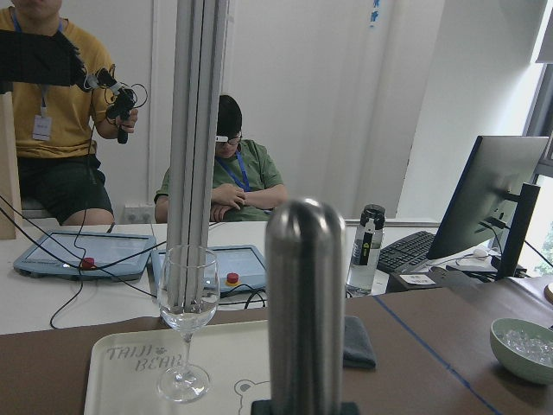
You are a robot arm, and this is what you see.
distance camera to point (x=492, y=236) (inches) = 47.0
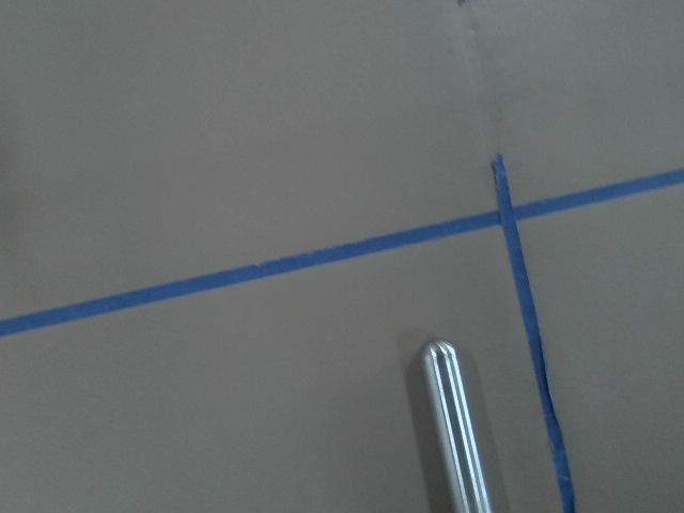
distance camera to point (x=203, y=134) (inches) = 11.7
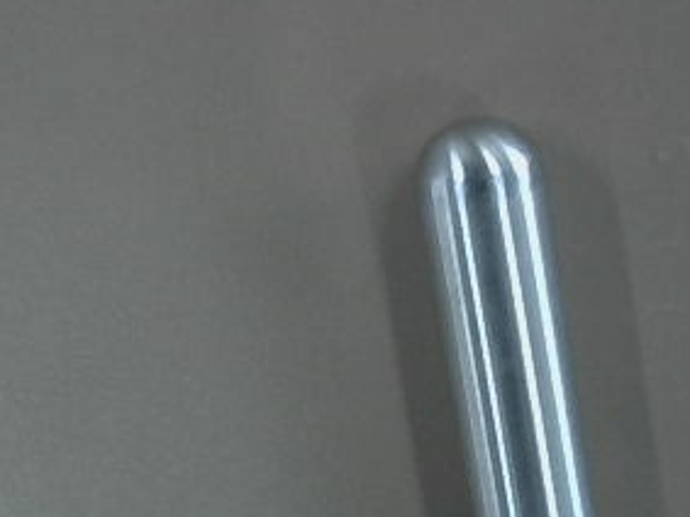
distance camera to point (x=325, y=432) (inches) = 9.6
